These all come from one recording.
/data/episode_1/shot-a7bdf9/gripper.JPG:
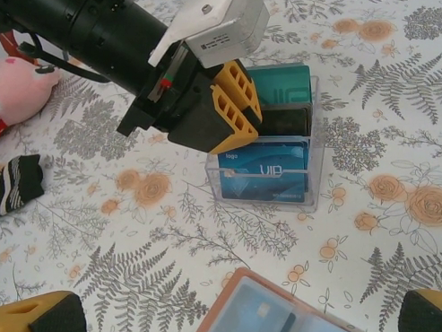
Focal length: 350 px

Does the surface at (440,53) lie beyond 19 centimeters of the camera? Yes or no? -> yes
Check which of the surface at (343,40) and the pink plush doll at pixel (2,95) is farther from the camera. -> pink plush doll at pixel (2,95)
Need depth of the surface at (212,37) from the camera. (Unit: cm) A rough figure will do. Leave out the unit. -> 21
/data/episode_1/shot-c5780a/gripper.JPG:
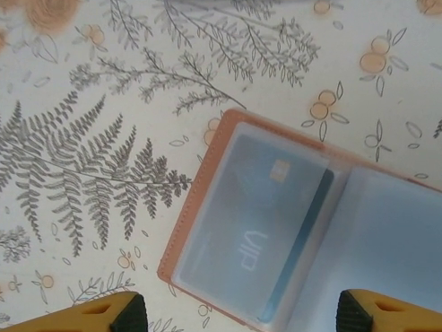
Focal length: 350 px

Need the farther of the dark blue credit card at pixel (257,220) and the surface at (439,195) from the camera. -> dark blue credit card at pixel (257,220)
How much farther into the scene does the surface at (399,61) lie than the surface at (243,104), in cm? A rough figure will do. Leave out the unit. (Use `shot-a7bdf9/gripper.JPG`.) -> 10
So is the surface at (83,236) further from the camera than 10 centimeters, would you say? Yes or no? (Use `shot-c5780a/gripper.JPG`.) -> yes
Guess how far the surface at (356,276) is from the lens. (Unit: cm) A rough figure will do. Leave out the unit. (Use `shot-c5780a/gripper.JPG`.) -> 17
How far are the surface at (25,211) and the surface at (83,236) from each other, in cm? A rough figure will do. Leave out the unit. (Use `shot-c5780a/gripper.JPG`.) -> 5
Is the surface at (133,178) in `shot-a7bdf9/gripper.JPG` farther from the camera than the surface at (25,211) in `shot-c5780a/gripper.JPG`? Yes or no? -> yes
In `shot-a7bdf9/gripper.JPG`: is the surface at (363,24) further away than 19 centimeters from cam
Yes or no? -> yes
